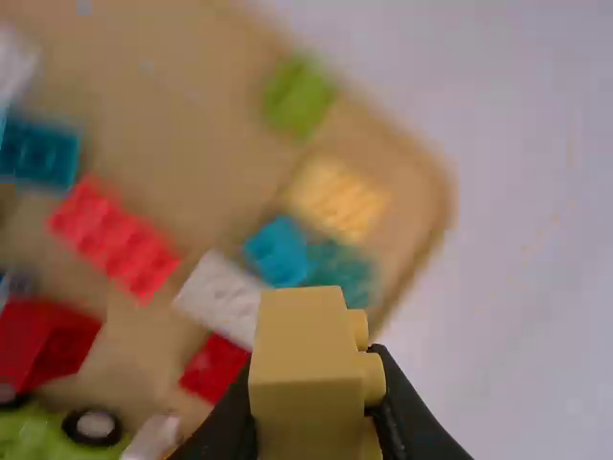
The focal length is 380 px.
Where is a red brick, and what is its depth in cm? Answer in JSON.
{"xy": [113, 240], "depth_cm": 18.1}
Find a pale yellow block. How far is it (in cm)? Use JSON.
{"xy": [308, 369], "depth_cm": 6.3}
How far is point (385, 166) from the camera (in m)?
0.212
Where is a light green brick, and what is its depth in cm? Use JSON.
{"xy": [298, 96], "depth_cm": 18.9}
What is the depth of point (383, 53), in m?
0.209
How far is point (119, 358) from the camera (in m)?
0.197
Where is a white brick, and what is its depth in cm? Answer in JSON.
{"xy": [221, 298], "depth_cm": 18.9}
